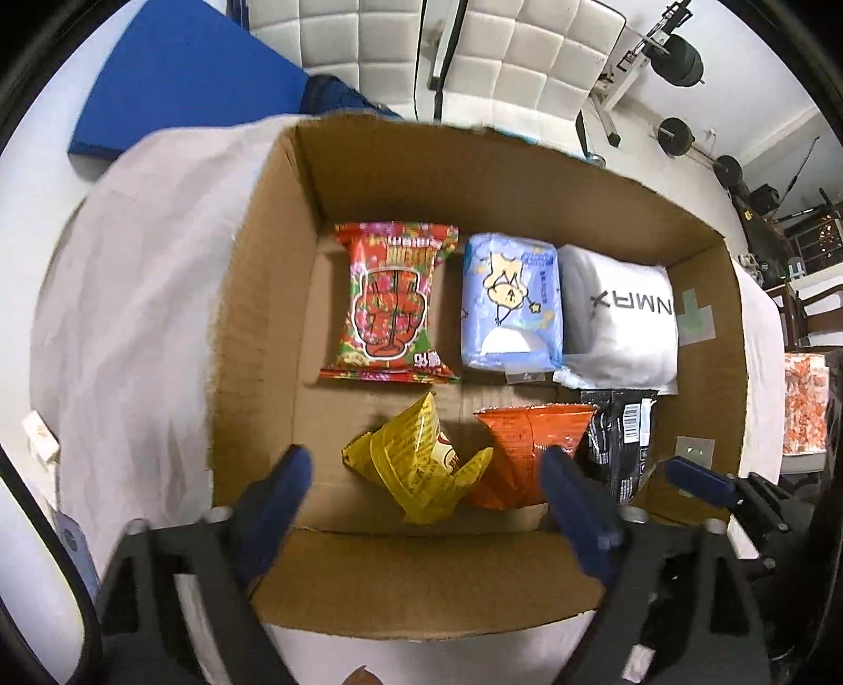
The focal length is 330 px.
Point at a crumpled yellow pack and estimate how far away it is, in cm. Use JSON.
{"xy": [417, 464], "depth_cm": 16.8}
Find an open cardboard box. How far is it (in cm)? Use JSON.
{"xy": [264, 295], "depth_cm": 15.1}
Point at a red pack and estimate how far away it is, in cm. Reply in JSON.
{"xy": [393, 301], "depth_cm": 19.7}
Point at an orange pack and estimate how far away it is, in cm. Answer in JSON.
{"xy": [521, 448], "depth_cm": 18.4}
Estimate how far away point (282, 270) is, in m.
0.17
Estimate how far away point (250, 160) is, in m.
0.22
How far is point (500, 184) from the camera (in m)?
0.18
